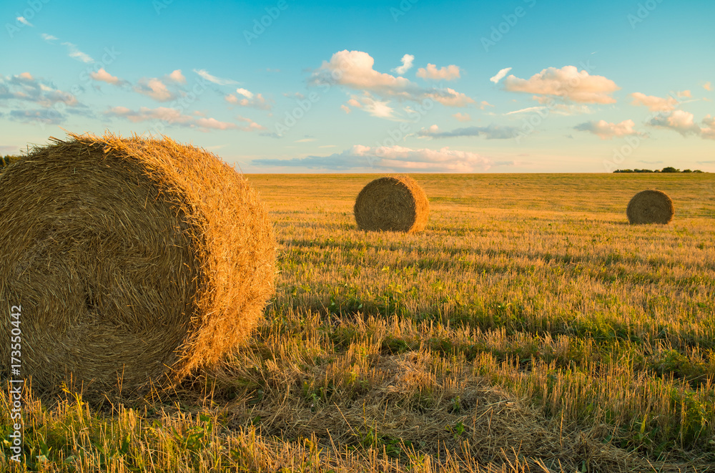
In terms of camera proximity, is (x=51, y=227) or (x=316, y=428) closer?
(x=316, y=428)

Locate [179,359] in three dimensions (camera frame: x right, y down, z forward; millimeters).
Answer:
(-1794, 1237, 4246)

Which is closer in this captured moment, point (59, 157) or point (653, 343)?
point (59, 157)

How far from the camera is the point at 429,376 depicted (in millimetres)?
4098

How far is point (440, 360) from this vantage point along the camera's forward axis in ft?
14.9

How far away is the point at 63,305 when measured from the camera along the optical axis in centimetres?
446

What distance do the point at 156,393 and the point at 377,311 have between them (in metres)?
3.09

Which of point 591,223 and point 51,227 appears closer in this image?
point 51,227

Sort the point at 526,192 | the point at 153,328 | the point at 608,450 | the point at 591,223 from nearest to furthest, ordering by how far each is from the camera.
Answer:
the point at 608,450
the point at 153,328
the point at 591,223
the point at 526,192

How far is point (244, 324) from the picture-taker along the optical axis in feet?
16.4

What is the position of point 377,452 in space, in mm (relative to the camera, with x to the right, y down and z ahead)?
(154, 1633, 3193)

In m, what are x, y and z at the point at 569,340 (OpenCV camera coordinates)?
(2.57, 1.27, 5.12)

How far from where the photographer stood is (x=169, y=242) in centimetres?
416

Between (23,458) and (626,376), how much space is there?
5.23 metres

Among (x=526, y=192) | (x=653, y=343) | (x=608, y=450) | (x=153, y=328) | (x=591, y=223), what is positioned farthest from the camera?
(x=526, y=192)

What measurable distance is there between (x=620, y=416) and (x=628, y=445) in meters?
0.29

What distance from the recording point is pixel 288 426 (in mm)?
3572

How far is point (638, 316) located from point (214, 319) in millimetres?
5559

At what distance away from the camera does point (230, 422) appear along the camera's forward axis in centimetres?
371

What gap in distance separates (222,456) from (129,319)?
2.02 metres

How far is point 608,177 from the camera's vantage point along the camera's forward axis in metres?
66.1

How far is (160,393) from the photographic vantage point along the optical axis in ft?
14.3

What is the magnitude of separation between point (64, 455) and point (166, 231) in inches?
78.4
